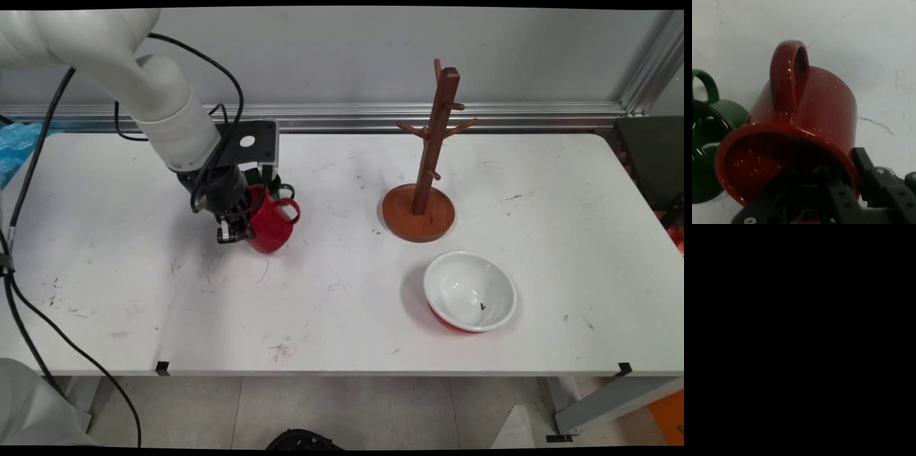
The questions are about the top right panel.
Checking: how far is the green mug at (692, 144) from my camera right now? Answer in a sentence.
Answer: From the viewpoint of this photo, the green mug at (692, 144) is 31.2 centimetres away.
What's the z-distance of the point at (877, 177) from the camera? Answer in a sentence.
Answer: From the viewpoint of this photo, the point at (877, 177) is 13.0 centimetres away.
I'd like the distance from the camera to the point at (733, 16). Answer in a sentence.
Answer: The point at (733, 16) sits 30.3 centimetres from the camera.
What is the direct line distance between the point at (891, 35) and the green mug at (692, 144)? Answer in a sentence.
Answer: The Euclidean distance from the point at (891, 35) to the green mug at (692, 144) measures 24.0 centimetres.
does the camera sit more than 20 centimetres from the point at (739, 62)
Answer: Yes
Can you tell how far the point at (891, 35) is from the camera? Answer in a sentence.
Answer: The camera is separated from the point at (891, 35) by 28.5 centimetres.
